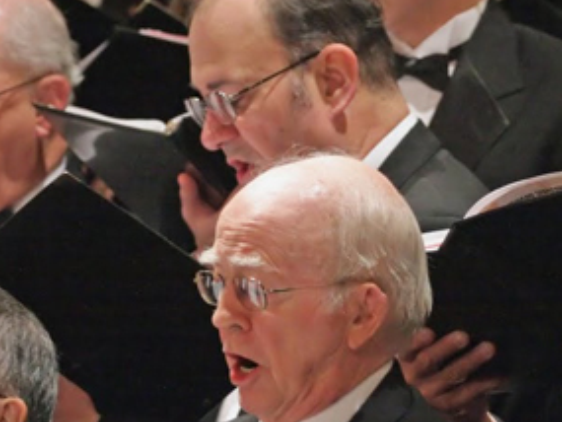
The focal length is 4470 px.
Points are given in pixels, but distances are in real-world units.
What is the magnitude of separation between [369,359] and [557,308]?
286mm

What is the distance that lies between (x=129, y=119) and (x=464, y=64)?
1.13m

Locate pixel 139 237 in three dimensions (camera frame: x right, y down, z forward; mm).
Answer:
(-233, 44, 7328)

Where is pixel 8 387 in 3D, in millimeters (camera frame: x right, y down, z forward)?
(-454, 294, 7446)

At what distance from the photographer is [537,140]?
27.7 feet

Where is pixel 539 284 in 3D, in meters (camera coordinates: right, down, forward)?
(0.37, 0.11, 6.43)

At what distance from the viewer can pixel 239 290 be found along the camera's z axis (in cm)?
655

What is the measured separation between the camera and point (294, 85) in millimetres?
7827

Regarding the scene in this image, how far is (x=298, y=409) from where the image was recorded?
652cm

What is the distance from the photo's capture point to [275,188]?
259 inches

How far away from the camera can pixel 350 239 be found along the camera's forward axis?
649 cm

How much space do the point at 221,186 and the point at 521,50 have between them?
749mm

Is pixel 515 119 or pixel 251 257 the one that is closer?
pixel 251 257

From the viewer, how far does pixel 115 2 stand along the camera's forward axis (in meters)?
11.9

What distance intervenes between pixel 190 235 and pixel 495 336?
2.39 metres

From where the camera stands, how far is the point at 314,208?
6.51m

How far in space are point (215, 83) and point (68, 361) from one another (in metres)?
0.64

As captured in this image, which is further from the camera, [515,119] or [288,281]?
[515,119]

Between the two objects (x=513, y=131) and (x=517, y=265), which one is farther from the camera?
(x=513, y=131)

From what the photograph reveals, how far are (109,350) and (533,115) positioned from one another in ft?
3.41

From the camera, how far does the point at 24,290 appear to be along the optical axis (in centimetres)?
783
